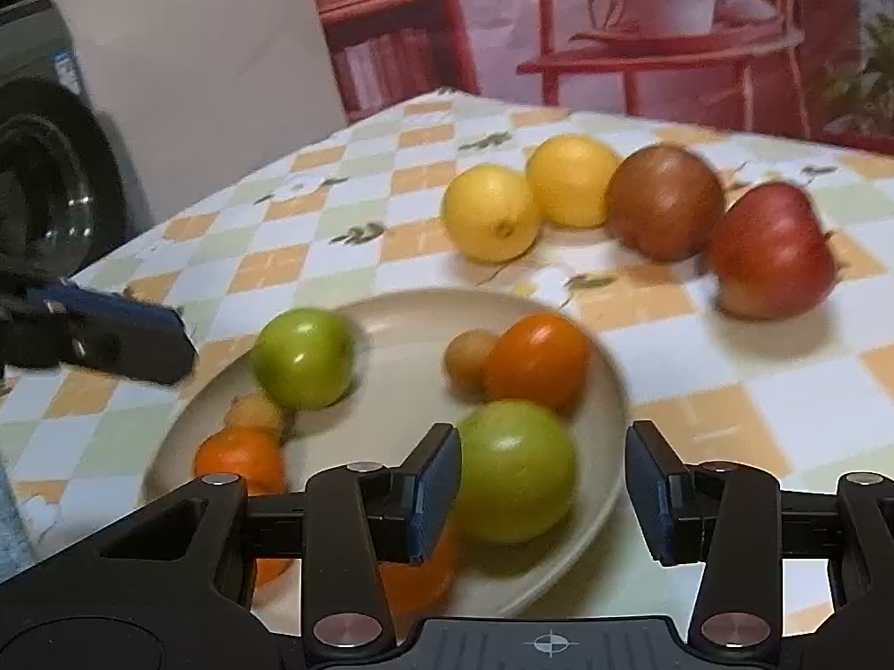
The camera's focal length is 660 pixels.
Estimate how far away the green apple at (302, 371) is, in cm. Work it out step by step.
Actual span: about 4.4 cm
Endpoints: (302, 308), (302, 409)
Apparent span = 409 - 308 = 101 px
Depth = focal length * actual span / apparent span = 660 * 4.4 / 101 = 28.8 cm
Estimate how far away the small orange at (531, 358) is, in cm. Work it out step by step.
Actual span: about 3.8 cm
Endpoints: (490, 352), (587, 367)
Apparent span = sqrt((587 - 490)^2 + (367 - 352)^2) = 98 px
Depth = focal length * actual span / apparent span = 660 * 3.8 / 98 = 25.6 cm
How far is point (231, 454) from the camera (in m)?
0.223
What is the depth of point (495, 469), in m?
0.196
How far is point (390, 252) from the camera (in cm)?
42.5
